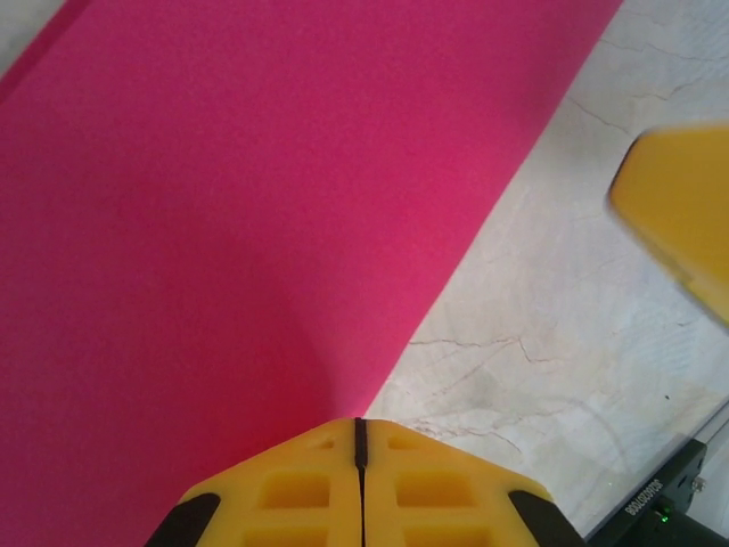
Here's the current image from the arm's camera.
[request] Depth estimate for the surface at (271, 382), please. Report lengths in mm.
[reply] The surface at (271, 382) sits about 101 mm away.
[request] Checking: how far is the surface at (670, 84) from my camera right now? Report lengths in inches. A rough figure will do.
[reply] It's 7 in away.
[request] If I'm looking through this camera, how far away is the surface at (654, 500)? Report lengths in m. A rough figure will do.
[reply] About 0.31 m from the camera.
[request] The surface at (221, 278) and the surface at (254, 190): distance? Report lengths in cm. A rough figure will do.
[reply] ~2 cm
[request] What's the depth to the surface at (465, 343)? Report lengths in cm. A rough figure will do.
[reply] Depth: 14 cm.
